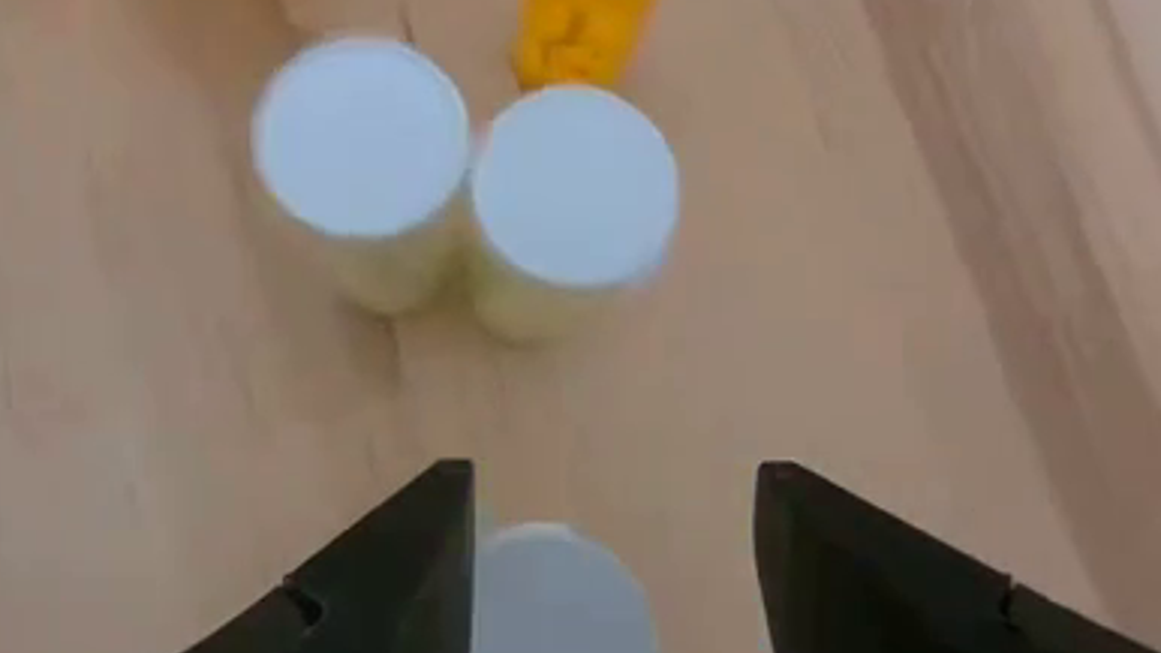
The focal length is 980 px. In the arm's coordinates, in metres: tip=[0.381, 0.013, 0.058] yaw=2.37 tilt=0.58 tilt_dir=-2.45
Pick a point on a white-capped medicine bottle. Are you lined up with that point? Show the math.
White-capped medicine bottle: at (557, 645)
Where the gripper would land: (568, 513)
Error right in the picture ≈ -0.007 m
Error up in the picture ≈ -0.017 m
Picture right, in the arm's axes = (cos(yaw), sin(yaw)) = (cos(2.37), sin(2.37)) = (-0.717, 0.697)
Picture up, in the arm's axes = (-sin(yaw), cos(yaw)) = (-0.697, -0.717)
Move = error right × picture right + error up × picture up = -0.007 × (-0.717, 0.697) + (-0.017) × (-0.697, -0.717) = (0.017, 0.007) m
Target = tip + move = (0.381, 0.013) + (0.017, 0.007) = (0.398, 0.020) m
Length of the move = √(0.017² + 0.007²) = 0.018 m
Lined up (within 0.02 m)? 0.018 < 0.02, so yes
